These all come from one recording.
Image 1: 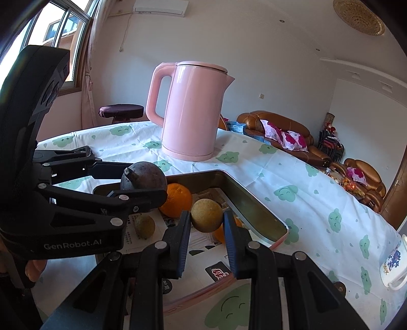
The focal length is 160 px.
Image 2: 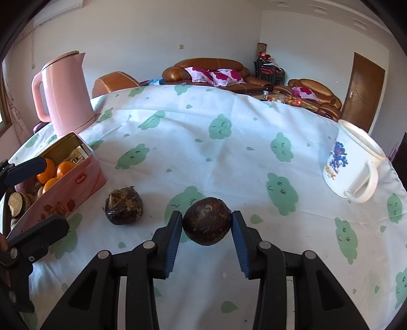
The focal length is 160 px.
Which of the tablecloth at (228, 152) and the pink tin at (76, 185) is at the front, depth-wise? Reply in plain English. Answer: Should be the pink tin.
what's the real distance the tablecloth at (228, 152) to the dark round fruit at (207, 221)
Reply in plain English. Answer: The distance is about 147 mm.
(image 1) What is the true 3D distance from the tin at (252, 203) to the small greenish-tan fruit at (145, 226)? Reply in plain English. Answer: That's roughly 143 mm.
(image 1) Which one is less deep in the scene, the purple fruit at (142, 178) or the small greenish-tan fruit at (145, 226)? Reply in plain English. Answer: The purple fruit is closest.
